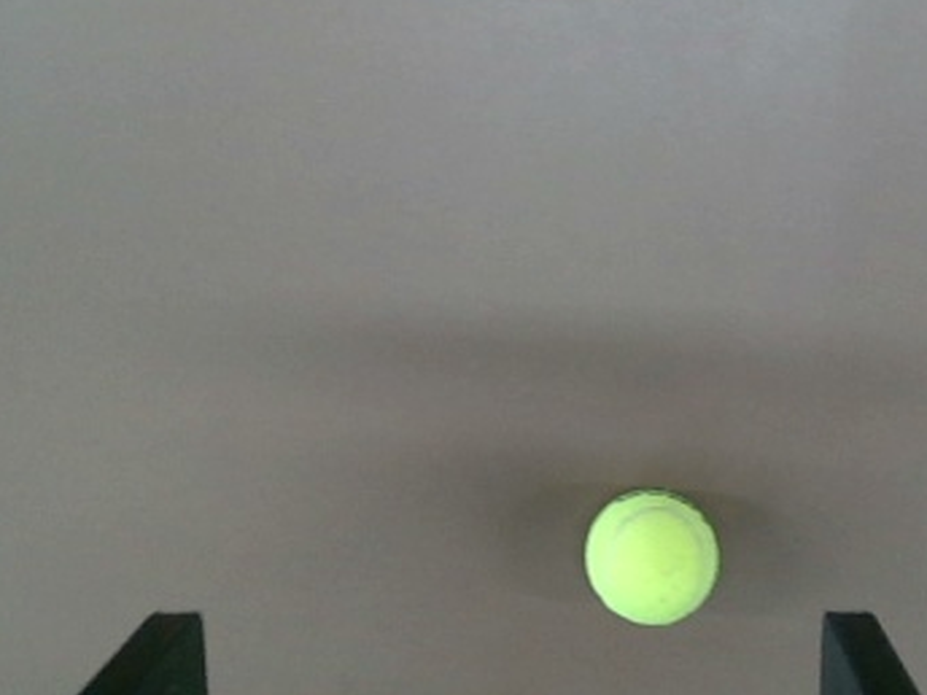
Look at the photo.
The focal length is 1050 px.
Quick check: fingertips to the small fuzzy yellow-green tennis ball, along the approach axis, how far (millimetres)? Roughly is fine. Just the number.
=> 332
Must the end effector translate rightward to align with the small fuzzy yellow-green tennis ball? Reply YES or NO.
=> YES
